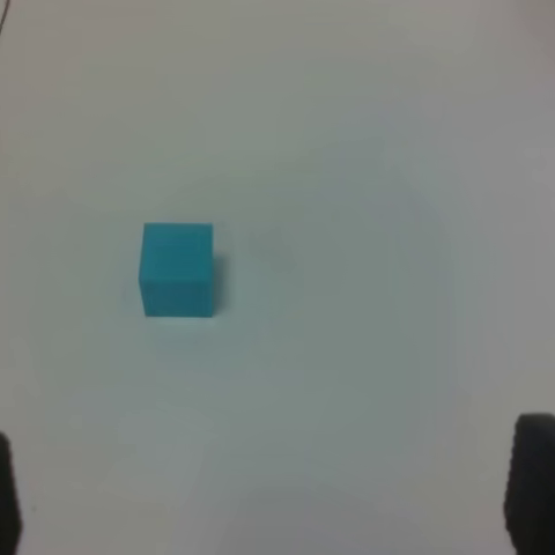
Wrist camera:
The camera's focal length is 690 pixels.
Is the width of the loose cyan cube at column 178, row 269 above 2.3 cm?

Yes.

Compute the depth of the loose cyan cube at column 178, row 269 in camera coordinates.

35.8 cm, roughly.

